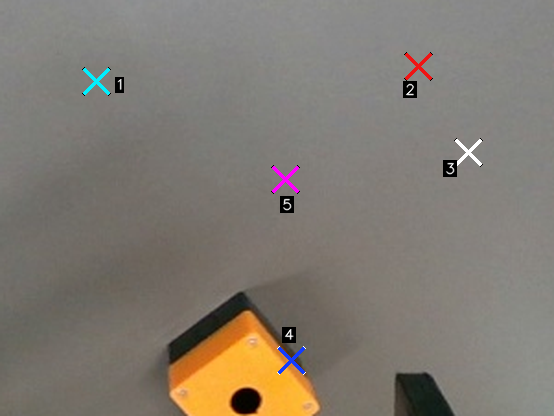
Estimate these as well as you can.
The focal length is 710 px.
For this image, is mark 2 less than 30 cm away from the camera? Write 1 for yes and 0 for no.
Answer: 0
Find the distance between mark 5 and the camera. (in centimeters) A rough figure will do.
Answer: About 51 cm.
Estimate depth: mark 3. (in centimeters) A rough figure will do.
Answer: About 53 cm.
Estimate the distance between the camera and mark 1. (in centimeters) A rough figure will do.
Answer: About 47 cm.
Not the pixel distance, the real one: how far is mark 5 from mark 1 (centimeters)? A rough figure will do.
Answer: About 15 cm.
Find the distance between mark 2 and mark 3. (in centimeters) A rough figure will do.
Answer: About 8 cm.
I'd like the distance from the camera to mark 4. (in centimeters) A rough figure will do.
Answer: About 53 cm.
